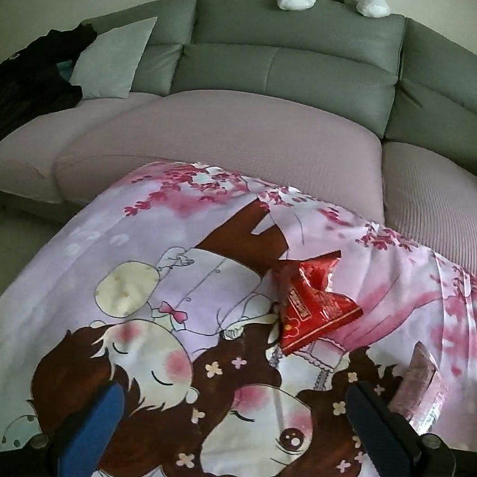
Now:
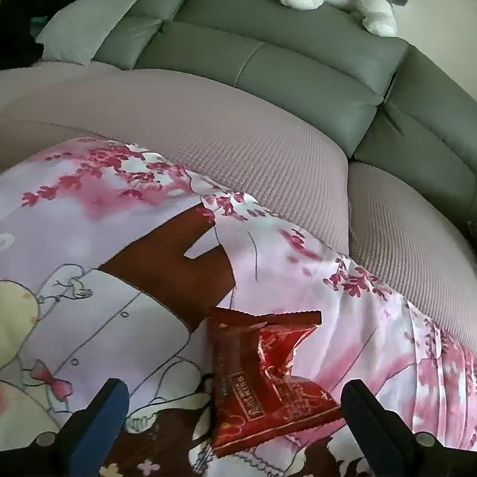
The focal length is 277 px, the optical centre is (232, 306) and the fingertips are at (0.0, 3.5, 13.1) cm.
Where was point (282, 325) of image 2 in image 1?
[316, 260]
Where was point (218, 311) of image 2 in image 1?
[277, 261]
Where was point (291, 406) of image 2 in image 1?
[327, 308]
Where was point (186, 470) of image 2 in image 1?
[264, 363]
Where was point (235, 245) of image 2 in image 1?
[285, 223]
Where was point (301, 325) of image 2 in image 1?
[329, 259]
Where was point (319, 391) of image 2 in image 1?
[344, 297]
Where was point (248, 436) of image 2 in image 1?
[303, 336]
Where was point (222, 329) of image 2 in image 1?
[279, 269]
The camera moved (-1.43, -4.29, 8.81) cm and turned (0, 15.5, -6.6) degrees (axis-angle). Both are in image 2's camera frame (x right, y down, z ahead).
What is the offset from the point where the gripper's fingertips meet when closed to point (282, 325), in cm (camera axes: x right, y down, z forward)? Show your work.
Match in image 1: (316, 260)
Lens distortion: small
With the camera's turn undone = (316, 260) rotated by (0, -15.5, 6.6) degrees = (243, 267)
Shift in y = 267 - 325 = -58 px
Pixels from centre = 267 - 306 = -39 px
Depth = (focal length * move down - pixels from centre * move ahead) / shift = (277 * (-4.29) - (-39) * 8.81) / (-58) = (-1188.33 - (-343.59)) / (-58) = -844.74 / (-58) = 14.6 cm
Right of the camera = (x - centre x) * depth / focal length = (282 - 232) * 14.6 / 277 = 2.6 cm
Down from the camera = (y - centre y) * depth / focal length = (325 - 306) * 14.6 / 277 = 1.0 cm
From the fingertips = (right, down, depth) - fingertips = (2.6, 1.0, 14.6) - (0.0, 3.5, 13.1) = (2.6, -2.5, 1.5) cm
Between the fingers? no
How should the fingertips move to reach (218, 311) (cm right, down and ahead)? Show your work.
Match in image 1: (277, 261)
Lens distortion: small
With the camera's turn undone = (277, 261) rotated by (0, -15.5, 6.6) degrees = (207, 263)
Shift in y = 263 - 311 = -48 px
Pixels from centre = 263 - 306 = -43 px
Depth = (focal length * move down - pixels from centre * move ahead) / shift = (277 * (-4.29) - (-43) * 8.81) / (-48) = (-1188.33 - (-378.83)) / (-48) = -809.5 / (-48) = 16.9 cm
Right of the camera = (x - centre x) * depth / focal length = (218 - 232) * 16.9 / 277 = -0.9 cm
Down from the camera = (y - centre y) * depth / focal length = (311 - 306) * 16.9 / 277 = 0.3 cm
From the fingertips = (right, down, depth) - fingertips = (-0.9, 0.3, 16.9) - (0.0, 3.5, 13.1) = (-0.9, -3.2, 3.8) cm
Between the fingers? no
